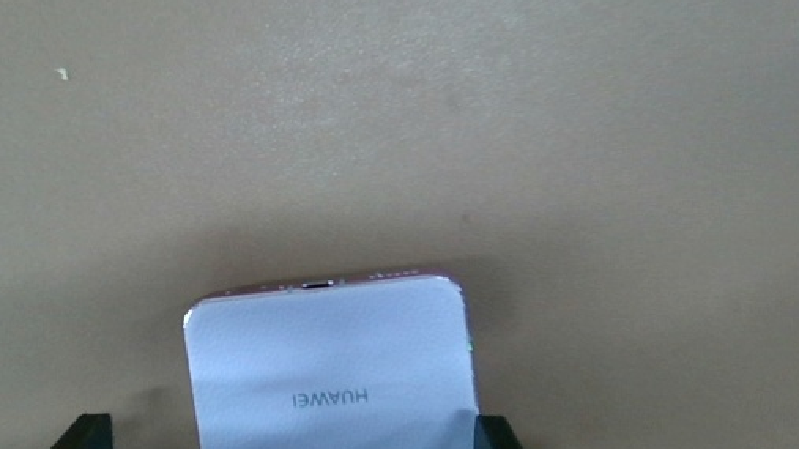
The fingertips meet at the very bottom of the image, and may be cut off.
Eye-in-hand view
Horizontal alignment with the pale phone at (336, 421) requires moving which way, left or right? right
